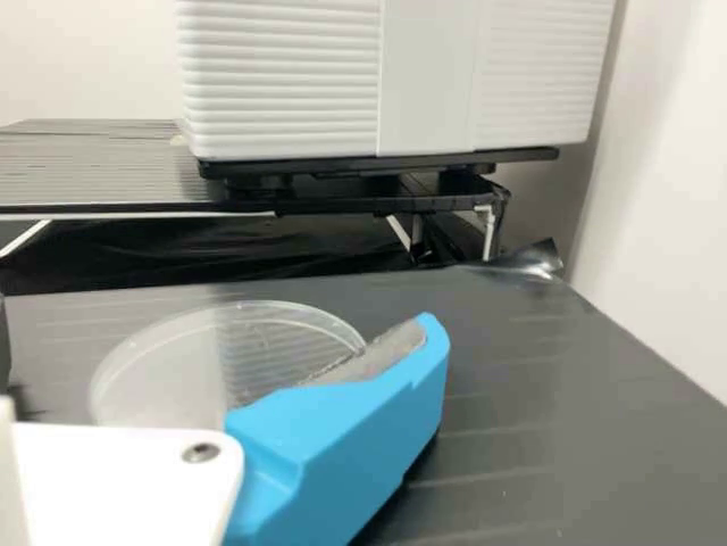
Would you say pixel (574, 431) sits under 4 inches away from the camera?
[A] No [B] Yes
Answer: A
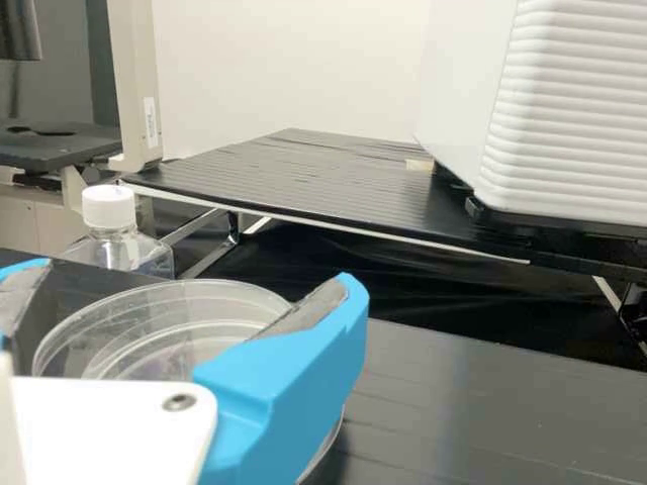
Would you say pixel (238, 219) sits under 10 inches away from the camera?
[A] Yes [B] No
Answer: B
